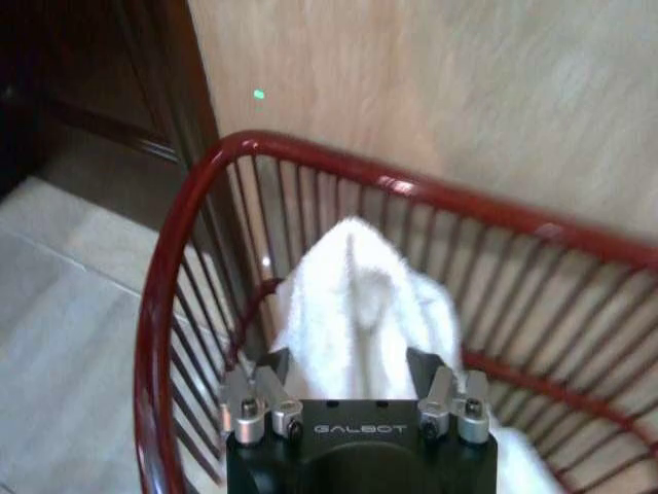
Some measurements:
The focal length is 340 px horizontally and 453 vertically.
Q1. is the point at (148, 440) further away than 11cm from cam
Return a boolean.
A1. True

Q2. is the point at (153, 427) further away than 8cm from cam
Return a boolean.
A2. True

